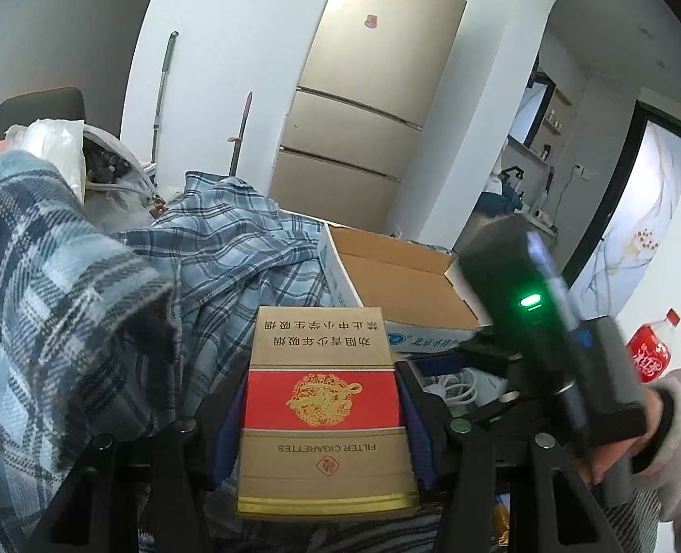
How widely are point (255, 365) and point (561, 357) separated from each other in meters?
0.112

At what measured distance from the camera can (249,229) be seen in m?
0.363

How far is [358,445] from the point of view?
0.083 metres

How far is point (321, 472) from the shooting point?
0.075 metres

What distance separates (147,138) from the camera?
1.263 meters

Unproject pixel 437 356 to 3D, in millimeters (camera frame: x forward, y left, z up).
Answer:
(206, -72, -58)

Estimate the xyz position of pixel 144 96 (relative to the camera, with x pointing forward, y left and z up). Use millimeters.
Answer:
(1120, 1027, 992)

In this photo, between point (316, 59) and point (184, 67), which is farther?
point (184, 67)

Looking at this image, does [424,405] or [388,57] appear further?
[388,57]

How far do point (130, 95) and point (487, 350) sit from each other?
185.5cm

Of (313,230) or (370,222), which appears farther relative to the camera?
(370,222)

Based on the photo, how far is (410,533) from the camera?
0.373 feet

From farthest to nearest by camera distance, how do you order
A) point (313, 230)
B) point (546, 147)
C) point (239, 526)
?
1. point (546, 147)
2. point (313, 230)
3. point (239, 526)

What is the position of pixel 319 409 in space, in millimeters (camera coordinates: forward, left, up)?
(92, 7, -44)

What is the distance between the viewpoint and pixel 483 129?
1.189m

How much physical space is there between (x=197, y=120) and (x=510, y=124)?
1615 mm

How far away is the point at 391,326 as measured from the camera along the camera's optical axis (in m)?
0.260

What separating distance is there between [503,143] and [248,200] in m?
1.380

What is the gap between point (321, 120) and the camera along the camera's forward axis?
3.325 feet

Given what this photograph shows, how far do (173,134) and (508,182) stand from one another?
2140mm

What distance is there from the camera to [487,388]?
0.247 meters

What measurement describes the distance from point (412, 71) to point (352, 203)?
2.040ft

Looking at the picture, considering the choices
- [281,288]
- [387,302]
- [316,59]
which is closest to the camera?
[281,288]
